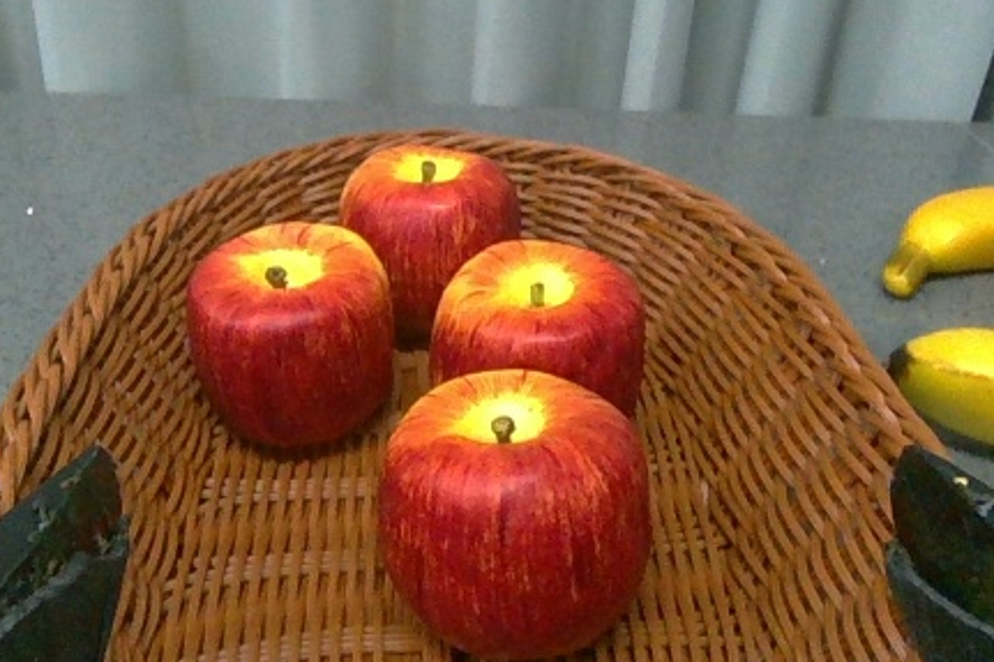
Operator: fingertips—the basket @ (778, 395) distance? Reply in plain English.
Robot: Measured at the fingertips, my distance to the basket @ (778, 395) is 21.1 centimetres.
Operator: How much lateral travel brings the tool tip in line with the apples @ (517, 503)? Reply in plain English.
Robot: The TCP must translate sideways to align with the apples @ (517, 503), by 1.7 centimetres right.
Operator: At what distance from the camera does the apples @ (517, 503) appear? Reply in plain English.
Robot: The apples @ (517, 503) lies at roughly 21.2 centimetres from the camera.
